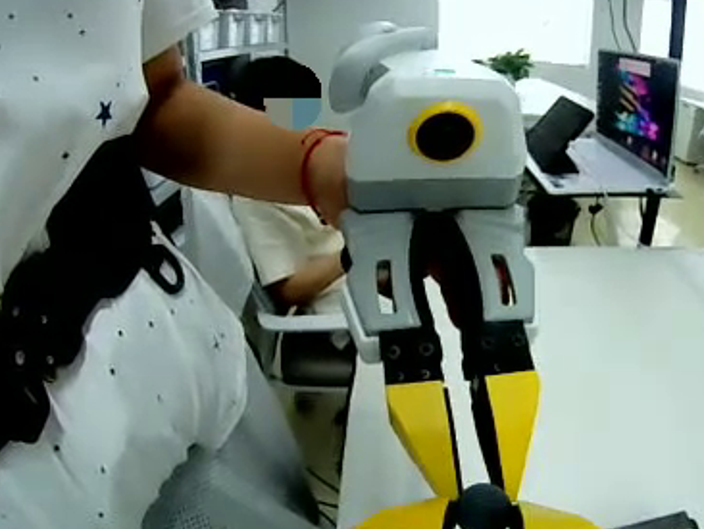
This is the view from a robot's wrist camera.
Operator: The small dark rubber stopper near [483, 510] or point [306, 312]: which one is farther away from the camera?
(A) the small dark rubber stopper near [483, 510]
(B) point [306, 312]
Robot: B
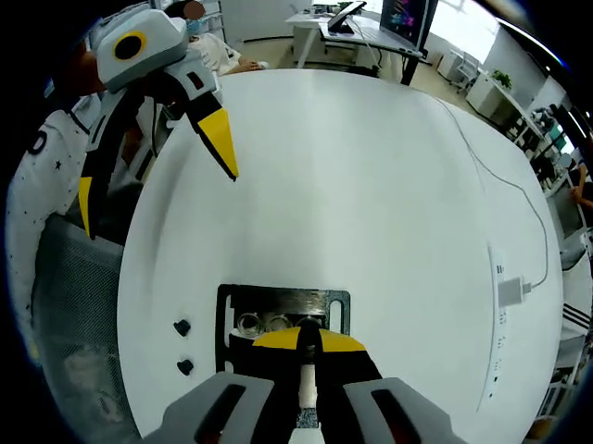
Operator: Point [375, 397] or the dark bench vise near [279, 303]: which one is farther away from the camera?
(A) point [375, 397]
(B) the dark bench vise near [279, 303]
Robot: B
